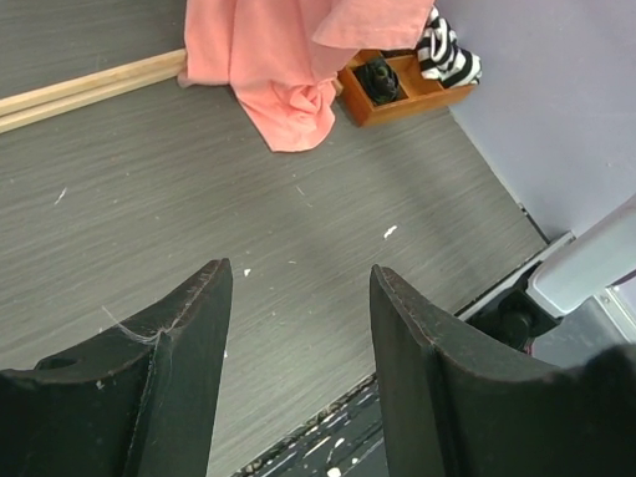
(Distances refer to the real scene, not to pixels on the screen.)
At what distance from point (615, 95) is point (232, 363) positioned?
692 mm

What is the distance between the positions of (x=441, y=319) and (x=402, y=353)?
0.034ft

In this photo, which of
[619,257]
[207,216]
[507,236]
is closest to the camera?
[619,257]

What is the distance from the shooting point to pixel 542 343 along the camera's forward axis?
2.488ft

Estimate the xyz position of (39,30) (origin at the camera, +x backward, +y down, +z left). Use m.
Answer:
(-0.650, -0.289, 0.388)

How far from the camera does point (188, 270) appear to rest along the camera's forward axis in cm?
59.5

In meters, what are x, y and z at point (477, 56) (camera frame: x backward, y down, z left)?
(-0.867, -0.327, -0.287)

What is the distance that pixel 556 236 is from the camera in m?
0.900

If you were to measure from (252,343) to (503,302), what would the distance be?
1.091ft

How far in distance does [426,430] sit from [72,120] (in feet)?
2.160

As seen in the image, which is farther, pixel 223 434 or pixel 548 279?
pixel 548 279

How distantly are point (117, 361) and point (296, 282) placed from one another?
573 millimetres

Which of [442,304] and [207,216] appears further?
[442,304]

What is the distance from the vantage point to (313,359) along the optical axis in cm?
61.0

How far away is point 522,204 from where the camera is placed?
0.918m

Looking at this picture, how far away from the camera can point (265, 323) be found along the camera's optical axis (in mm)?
606

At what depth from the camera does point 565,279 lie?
21.96 inches

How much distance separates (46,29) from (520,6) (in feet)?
2.433

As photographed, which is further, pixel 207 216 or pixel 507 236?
pixel 507 236

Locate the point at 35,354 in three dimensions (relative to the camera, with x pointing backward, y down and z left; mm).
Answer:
(-497, 120, 292)

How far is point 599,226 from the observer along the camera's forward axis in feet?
1.704

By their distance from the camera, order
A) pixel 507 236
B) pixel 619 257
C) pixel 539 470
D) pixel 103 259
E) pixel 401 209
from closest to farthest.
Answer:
pixel 539 470 → pixel 619 257 → pixel 103 259 → pixel 401 209 → pixel 507 236

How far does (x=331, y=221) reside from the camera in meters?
0.705
